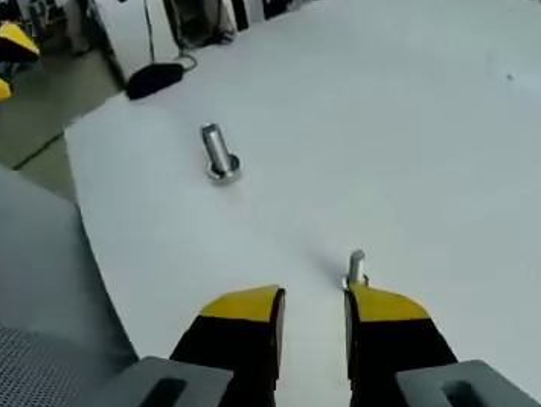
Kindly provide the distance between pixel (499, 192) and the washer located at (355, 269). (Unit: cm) 18.7
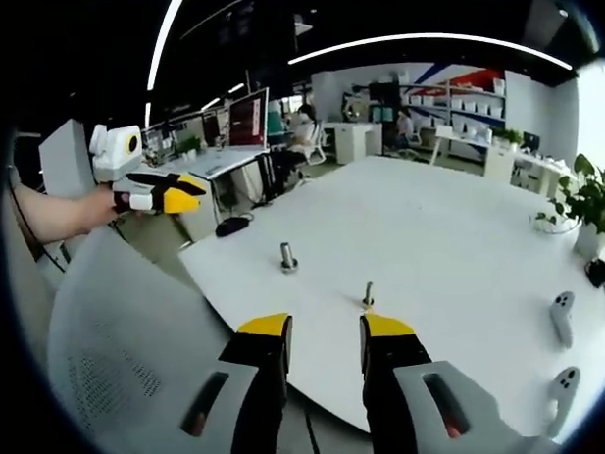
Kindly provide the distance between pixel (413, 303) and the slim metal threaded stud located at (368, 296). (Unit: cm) 8.9
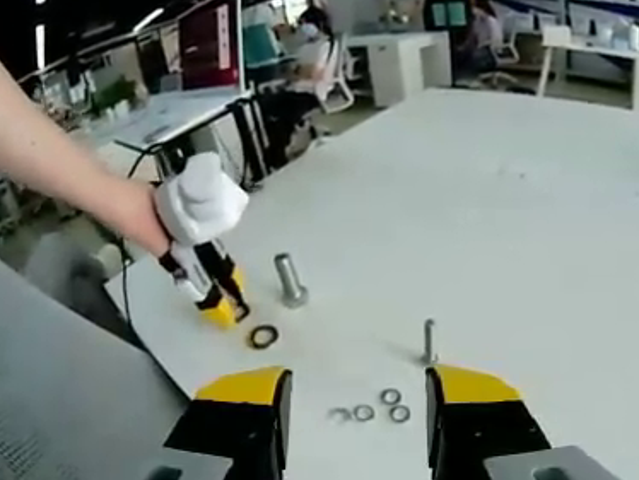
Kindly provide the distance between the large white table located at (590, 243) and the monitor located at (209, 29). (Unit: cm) 87.9
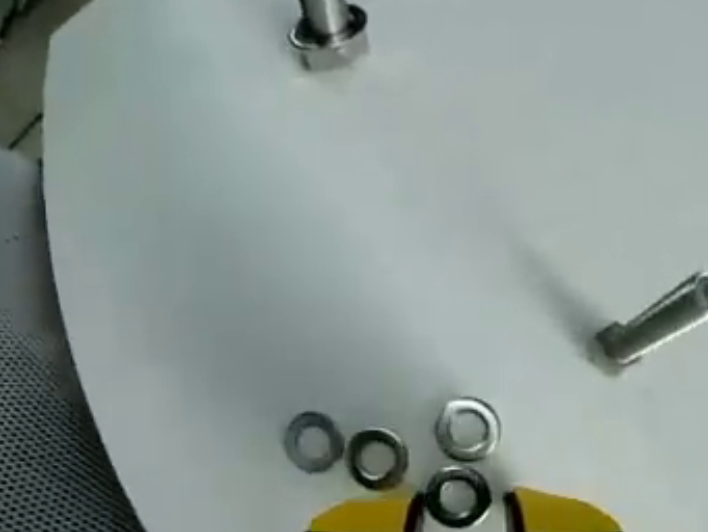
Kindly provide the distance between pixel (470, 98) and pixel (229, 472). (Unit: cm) 16.5
